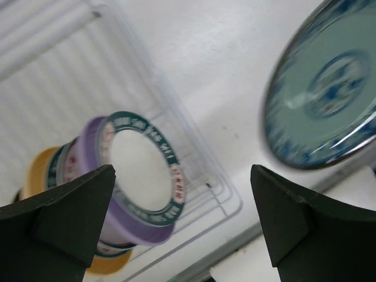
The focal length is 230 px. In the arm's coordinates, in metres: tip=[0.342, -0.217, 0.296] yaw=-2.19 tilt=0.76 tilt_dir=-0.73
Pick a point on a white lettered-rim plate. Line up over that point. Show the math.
White lettered-rim plate: at (144, 170)
Where the gripper would land: (170, 132)
Error right in the picture ≈ -0.041 m
Error up in the picture ≈ -0.049 m
Picture right, in the arm's axes = (cos(yaw), sin(yaw)) = (cos(-2.19), sin(-2.19)) = (-0.580, -0.814)
Picture up, in the arm's axes = (-sin(yaw), cos(yaw)) = (0.814, -0.580)
Move = error right · picture right + error up · picture up = -0.041 · (-0.580, -0.814) + (-0.049) · (0.814, -0.580) = (-0.016, 0.062) m
New position = tip + move = (0.342, -0.217) + (-0.016, 0.062) = (0.326, -0.155) m
Length of the move = √((-0.016)² + 0.062²) = 0.064 m
Lined up before moving (within 0.02 m)? 0.064 ≥ 0.02, so no
